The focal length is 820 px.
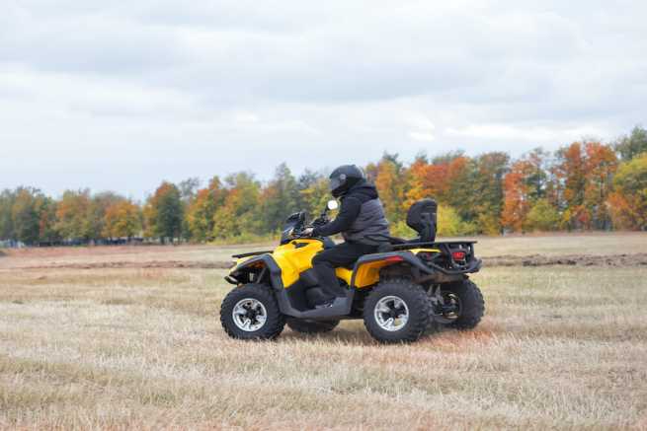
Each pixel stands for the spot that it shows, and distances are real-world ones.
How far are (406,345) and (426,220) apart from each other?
70.0 inches

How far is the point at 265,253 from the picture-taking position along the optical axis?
1048 centimetres

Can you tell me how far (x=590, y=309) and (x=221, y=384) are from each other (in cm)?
758

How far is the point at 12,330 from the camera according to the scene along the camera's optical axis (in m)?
10.7

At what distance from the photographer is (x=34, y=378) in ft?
23.3

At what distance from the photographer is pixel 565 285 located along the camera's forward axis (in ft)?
55.7

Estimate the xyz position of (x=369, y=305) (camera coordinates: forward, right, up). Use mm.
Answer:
(9594, 545, -1056)

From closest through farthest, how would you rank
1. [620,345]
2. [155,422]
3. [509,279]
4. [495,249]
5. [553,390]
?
[155,422] → [553,390] → [620,345] → [509,279] → [495,249]

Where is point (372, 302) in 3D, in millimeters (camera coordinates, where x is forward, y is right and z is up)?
(9578, 579, -1019)

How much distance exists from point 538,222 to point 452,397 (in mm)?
65854

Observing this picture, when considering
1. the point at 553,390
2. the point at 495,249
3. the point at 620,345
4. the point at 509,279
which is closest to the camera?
the point at 553,390

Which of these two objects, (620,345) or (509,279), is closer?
(620,345)

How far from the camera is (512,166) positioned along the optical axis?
77125mm

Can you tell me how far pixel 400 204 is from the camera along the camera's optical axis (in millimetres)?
73188

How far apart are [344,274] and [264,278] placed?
1.12 meters

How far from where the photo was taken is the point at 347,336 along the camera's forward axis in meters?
10.7

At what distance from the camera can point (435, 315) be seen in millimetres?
10672

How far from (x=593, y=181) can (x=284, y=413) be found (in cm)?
7017

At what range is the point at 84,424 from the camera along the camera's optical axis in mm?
5418

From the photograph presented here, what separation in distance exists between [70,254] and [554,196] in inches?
1655

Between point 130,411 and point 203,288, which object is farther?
point 203,288

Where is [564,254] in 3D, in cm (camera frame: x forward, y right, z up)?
(3031, 895, -147)
